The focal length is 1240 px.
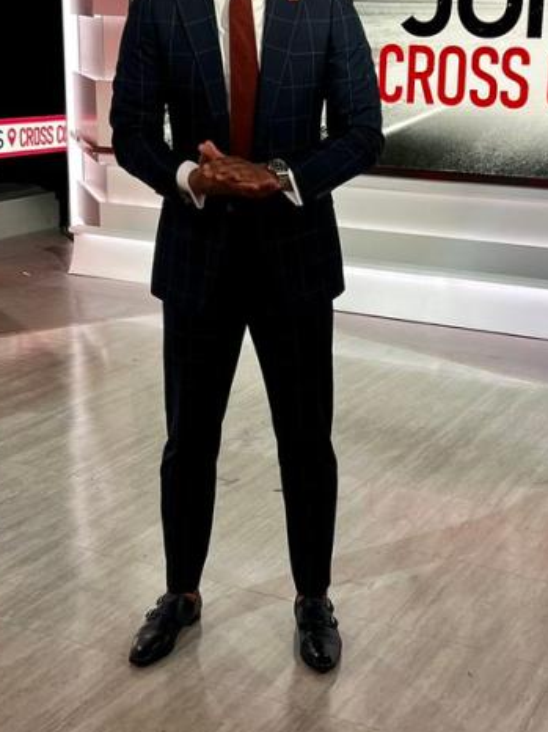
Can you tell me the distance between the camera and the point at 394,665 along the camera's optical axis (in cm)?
270

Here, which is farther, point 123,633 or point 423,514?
point 423,514

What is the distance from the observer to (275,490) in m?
3.67

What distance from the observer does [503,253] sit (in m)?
5.50

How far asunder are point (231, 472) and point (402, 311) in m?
2.08

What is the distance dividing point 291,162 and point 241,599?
3.71 feet

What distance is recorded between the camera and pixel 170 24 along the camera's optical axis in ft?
8.01

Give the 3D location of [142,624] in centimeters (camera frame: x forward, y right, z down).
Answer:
(288, -30, 59)

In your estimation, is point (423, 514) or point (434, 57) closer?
point (423, 514)

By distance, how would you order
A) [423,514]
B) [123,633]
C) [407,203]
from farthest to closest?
[407,203] > [423,514] > [123,633]

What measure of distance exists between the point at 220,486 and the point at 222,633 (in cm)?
91

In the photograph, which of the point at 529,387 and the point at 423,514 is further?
the point at 529,387

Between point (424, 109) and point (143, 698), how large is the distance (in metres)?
3.59

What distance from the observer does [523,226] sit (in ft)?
17.9

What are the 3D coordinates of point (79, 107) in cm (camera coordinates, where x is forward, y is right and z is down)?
(658, -104, -139)

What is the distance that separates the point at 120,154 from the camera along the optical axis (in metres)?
2.51

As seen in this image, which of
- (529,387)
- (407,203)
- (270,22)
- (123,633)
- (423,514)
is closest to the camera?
(270,22)

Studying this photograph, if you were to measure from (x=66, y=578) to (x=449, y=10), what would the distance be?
3303 millimetres

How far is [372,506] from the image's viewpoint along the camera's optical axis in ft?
11.7

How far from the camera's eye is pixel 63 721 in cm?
249

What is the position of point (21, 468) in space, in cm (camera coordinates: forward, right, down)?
(386, -78, 31)

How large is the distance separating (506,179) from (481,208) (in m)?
0.19

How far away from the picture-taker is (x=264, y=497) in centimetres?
363
